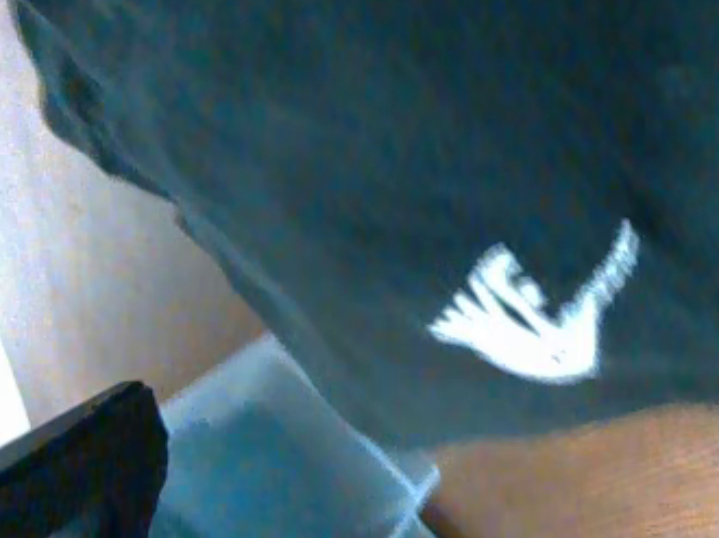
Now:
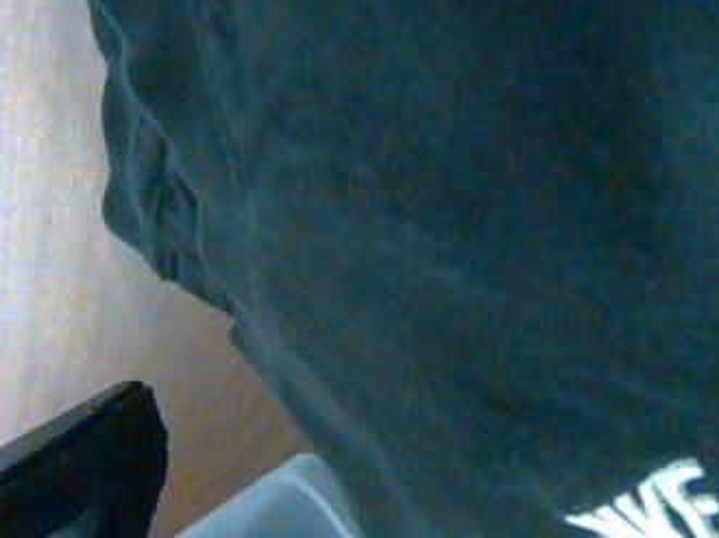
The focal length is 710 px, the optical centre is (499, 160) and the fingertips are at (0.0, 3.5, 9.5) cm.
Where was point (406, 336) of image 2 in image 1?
[267, 178]
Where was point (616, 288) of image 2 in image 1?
[411, 99]
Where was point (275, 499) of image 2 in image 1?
[263, 370]
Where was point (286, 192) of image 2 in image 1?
[154, 60]
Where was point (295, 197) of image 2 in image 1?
[162, 63]
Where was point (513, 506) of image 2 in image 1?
[384, 322]
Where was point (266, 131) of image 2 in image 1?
[126, 6]
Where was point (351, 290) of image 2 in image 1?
[225, 146]
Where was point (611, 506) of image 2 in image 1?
[453, 306]
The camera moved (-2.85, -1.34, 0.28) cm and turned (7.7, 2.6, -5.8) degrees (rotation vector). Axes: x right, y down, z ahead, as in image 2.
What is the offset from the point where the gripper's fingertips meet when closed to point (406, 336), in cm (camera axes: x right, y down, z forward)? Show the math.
Same point in image 1: (267, 178)
Lens distortion: small
Corrected for the turn = (267, 178) rotated by (-7.7, -2.6, 5.8) degrees = (223, 249)
Disparity in x = 223 - 406 = -183 px
Pixels from centre = 223 - 499 = -276 px
Depth = (focal length * move right - pixels from centre * move ahead) / disparity = (710 * (-2.85) - (-276) * 0.28) / (-183) = (-2023.5 - (-77.28)) / (-183) = -1946.22 / (-183) = 10.6 cm
Right of the camera = (x - centre x) * depth / focal length = (406 - 499) * 10.6 / 710 = -1.4 cm
Down from the camera = (y - centre y) * depth / focal length = (336 - 160) * 10.6 / 710 = 2.6 cm
From the fingertips = (right, down, depth) - fingertips = (-1.4, 2.6, 10.6) - (0.0, 3.5, 9.5) = (-1.4, -0.9, 1.1) cm
Would the fingertips close on that exact spot? maybe
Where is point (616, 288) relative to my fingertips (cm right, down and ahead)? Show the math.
Same point in image 1: (411, 99)
Lens distortion: small
Corrected for the turn = (411, 99) rotated by (-7.7, -2.6, 5.8) degrees = (380, 184)
Disparity in x = 380 - 616 = -236 px
Pixels from centre = 380 - 499 = -119 px
Depth = (focal length * move right - pixels from centre * move ahead) / disparity = (710 * (-2.85) - (-119) * 0.28) / (-236) = (-2023.5 - (-33.32)) / (-236) = -1990.18 / (-236) = 8.4 cm
Right of the camera = (x - centre x) * depth / focal length = (616 - 499) * 8.4 / 710 = 1.4 cm
Down from the camera = (y - centre y) * depth / focal length = (288 - 160) * 8.4 / 710 = 1.5 cm
From the fingertips = (right, down, depth) - fingertips = (1.4, 1.5, 8.4) - (0.0, 3.5, 9.5) = (1.4, -2.0, -1.1) cm
Would the fingertips close on that exact spot? no
